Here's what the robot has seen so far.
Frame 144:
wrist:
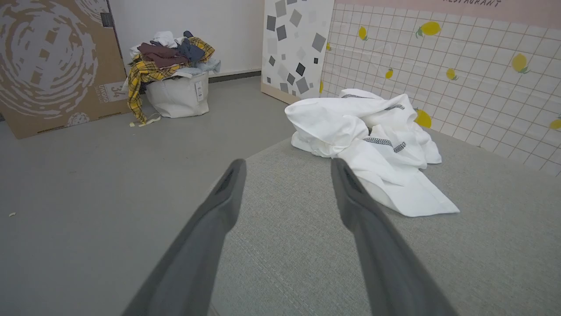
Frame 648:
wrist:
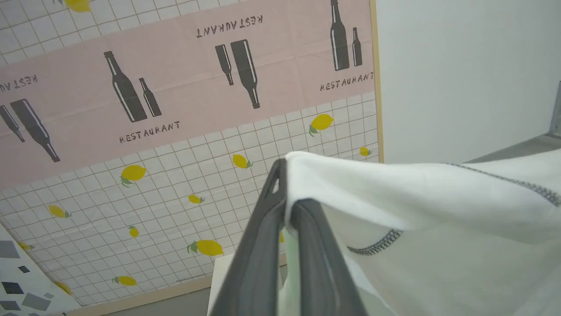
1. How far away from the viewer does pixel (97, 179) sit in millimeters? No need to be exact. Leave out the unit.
626
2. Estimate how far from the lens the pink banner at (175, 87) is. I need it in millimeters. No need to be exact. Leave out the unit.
577
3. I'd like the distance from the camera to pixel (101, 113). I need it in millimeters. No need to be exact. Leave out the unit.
564
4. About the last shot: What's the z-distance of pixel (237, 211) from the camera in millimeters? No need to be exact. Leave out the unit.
748
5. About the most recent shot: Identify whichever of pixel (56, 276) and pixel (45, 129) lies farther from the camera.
pixel (56, 276)
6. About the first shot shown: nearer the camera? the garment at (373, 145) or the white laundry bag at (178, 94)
garment
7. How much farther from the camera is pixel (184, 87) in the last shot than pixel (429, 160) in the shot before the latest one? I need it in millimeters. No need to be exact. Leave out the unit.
217
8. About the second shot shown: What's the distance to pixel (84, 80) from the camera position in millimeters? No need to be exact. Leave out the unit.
532
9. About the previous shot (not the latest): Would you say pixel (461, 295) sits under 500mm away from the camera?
yes
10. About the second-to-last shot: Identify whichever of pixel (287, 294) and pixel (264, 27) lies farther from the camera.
pixel (264, 27)
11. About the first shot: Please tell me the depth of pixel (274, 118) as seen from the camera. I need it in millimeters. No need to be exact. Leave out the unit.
1366
